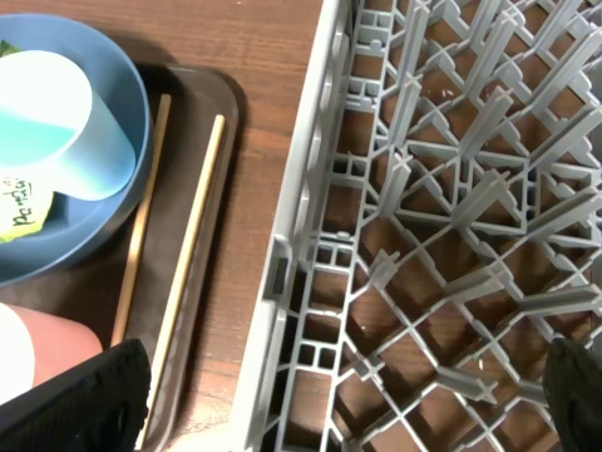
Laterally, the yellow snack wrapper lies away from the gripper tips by 23.1cm left.
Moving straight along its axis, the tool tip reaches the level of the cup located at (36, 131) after 19.2cm.
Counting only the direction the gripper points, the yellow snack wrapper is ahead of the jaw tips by 19.6cm.
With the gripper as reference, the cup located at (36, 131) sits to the left.
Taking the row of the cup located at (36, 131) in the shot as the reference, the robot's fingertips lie below it.
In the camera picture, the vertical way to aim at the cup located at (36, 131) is up.
